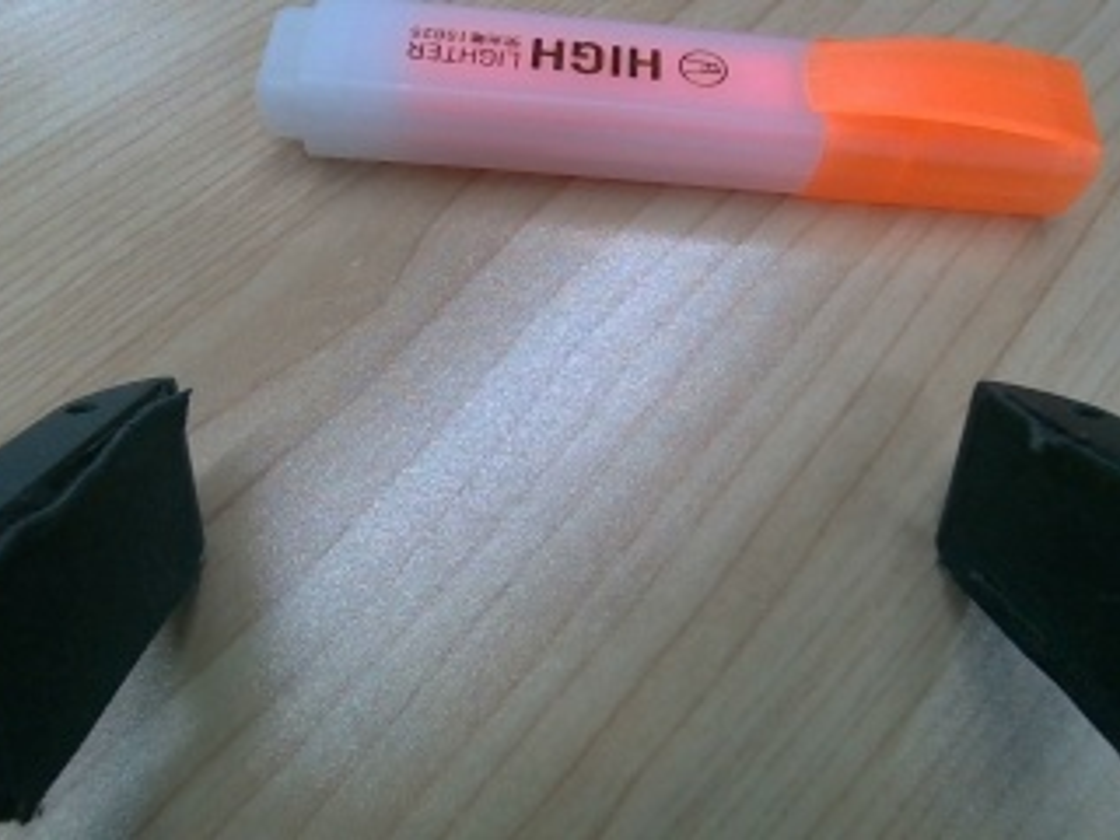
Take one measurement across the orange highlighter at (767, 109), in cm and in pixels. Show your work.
Physical size ≈ 11.7 cm
Edges: (264, 66), (1097, 138)
Size in the image = √((1097 - 264)² + (138 - 66)²) = 836 px
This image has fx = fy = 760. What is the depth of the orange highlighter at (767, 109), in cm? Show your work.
Depth = focal length × physical size / size in the image = 760 × 11.7 / 836 = 10.6 cm
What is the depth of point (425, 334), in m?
0.106
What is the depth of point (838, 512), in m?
0.097
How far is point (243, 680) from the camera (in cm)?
8.8
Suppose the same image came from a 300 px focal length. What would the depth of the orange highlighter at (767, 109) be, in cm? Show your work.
Depth = focal length × physical size / size in the image = 300 × 11.7 / 836 = 4.2 cm
